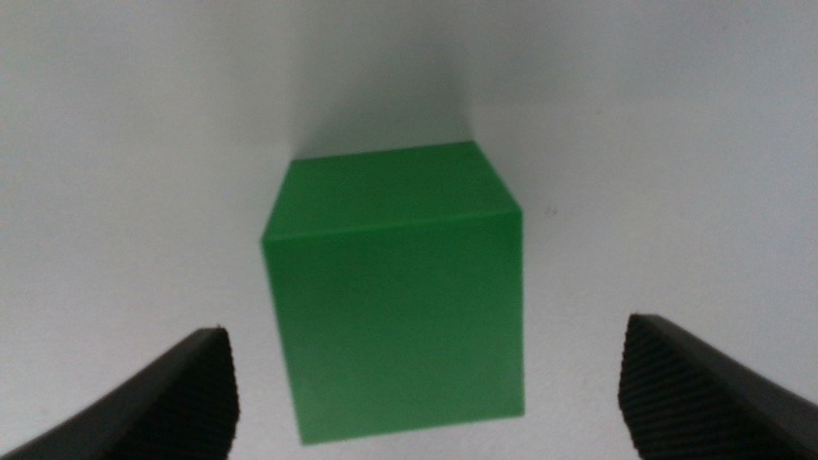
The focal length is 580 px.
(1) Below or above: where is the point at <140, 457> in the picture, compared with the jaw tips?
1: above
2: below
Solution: 2
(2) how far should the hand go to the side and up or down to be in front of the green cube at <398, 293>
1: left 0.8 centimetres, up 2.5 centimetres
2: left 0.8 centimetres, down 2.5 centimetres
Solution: 1
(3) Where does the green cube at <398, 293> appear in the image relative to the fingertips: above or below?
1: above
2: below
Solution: 1
